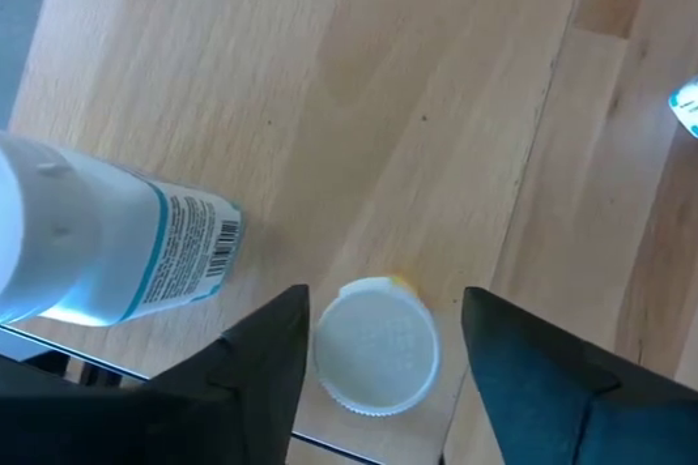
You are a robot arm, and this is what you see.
Which sideways direction should the gripper take to stay clear of the white cap at pixel (17, 237)? Answer in JSON.
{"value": "right"}

Tell me: which way should the gripper move sideways to line up with the white bottle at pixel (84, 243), left or right? Answer in JSON.
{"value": "left"}

up or down in the image to move the gripper toward the white bottle? Answer in JSON.
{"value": "up"}

To widen the gap from the white cap at pixel (17, 237), which vertical direction should the gripper move in the picture? Answer in JSON.
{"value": "down"}

